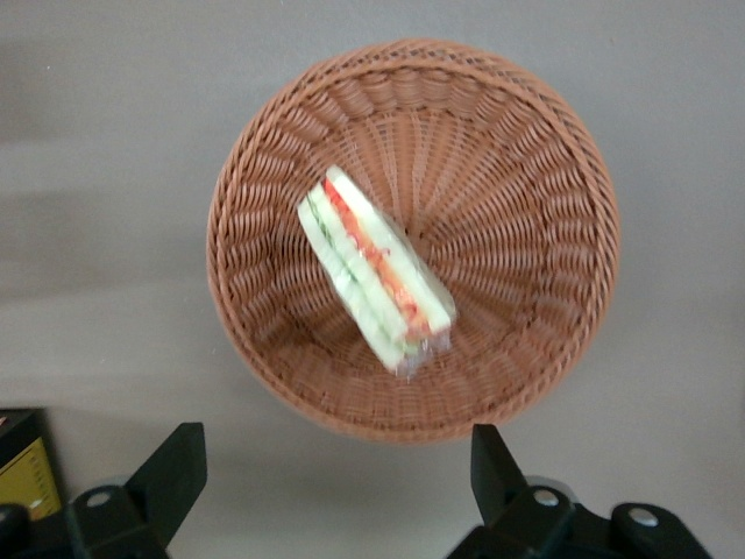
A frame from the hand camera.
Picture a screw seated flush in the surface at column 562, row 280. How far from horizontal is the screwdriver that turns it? approximately 28°
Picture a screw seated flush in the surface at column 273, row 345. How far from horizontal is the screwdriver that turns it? approximately 30°
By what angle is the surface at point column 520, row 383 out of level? approximately 57°
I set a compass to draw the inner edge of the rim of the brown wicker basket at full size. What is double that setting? approximately 273 mm
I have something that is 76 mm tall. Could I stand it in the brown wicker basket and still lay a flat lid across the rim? no
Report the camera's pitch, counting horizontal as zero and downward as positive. approximately 75°
